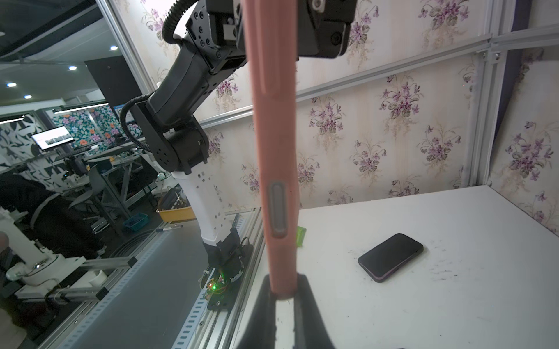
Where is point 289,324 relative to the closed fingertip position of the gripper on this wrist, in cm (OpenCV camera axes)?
(1.8, 25.2, 32.7)

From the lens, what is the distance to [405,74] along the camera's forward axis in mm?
580

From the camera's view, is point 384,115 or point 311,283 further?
point 384,115

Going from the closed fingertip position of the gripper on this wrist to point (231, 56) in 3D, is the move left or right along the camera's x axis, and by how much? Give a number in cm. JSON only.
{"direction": "left", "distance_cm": 6.8}

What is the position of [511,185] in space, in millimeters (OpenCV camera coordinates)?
(646, 33, 550)

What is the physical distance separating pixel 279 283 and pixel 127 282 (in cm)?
86.2

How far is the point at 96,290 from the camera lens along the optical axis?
0.655 metres

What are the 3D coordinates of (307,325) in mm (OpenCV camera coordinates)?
(9, 46, 64)

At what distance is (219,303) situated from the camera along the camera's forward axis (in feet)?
1.647

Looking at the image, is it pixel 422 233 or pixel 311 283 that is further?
pixel 422 233

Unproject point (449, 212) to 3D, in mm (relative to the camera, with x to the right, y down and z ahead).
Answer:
(477, 104, 557)

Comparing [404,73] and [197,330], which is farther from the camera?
[404,73]

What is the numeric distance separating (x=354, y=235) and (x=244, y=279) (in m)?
0.339

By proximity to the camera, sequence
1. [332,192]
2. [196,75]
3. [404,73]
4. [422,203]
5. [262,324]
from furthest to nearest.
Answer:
1. [332,192]
2. [422,203]
3. [404,73]
4. [196,75]
5. [262,324]

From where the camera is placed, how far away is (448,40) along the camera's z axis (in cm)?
52.7

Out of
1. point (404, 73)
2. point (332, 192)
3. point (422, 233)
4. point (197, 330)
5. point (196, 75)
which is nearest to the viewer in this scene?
point (196, 75)

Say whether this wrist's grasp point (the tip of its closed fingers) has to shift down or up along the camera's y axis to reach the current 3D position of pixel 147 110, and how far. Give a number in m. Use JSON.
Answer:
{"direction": "up", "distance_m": 0.160}

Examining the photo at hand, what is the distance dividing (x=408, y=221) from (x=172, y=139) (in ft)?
2.103

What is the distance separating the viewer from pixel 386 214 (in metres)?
0.620

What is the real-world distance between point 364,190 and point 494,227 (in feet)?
1.135

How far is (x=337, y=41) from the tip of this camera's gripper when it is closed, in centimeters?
16.3

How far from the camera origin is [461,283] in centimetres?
39.8

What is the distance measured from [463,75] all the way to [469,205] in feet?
1.131

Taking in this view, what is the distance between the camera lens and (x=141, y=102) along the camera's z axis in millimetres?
355

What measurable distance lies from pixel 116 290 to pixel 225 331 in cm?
47.8

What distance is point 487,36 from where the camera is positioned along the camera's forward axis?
486 mm

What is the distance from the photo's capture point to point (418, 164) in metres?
0.682
